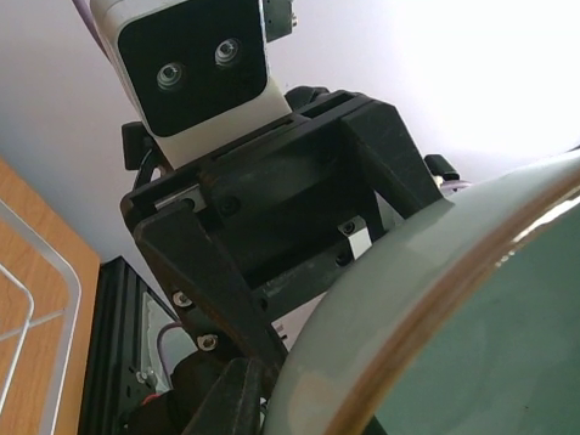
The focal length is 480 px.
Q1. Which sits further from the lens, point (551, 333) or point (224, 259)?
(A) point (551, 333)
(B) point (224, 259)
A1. B

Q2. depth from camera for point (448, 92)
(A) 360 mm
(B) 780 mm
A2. B

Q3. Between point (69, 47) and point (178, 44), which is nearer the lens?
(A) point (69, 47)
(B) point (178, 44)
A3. B

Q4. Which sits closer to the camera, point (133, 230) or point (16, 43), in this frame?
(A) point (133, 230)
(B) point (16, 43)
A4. A

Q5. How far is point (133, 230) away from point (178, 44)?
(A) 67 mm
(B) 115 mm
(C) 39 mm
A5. A

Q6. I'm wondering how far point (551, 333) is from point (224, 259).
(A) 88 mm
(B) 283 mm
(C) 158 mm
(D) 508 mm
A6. A

